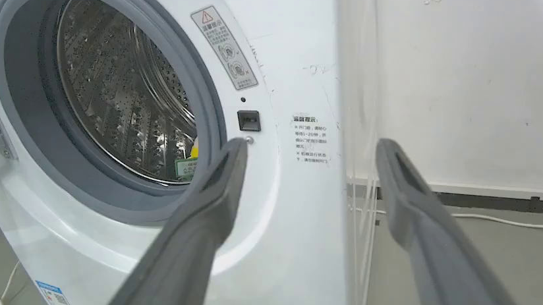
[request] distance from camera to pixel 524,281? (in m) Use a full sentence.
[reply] The distance from the camera to pixel 524,281 is 0.605 meters.
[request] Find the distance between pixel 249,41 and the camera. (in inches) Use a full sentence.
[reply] The range from the camera to pixel 249,41 is 11.3 inches.
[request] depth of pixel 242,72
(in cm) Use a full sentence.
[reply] The camera is separated from pixel 242,72 by 32.5 centimeters.
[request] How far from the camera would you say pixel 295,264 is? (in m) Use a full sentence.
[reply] The range from the camera to pixel 295,264 is 0.379 meters.
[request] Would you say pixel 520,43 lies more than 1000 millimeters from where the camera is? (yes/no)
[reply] no
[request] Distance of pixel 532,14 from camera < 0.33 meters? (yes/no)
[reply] no
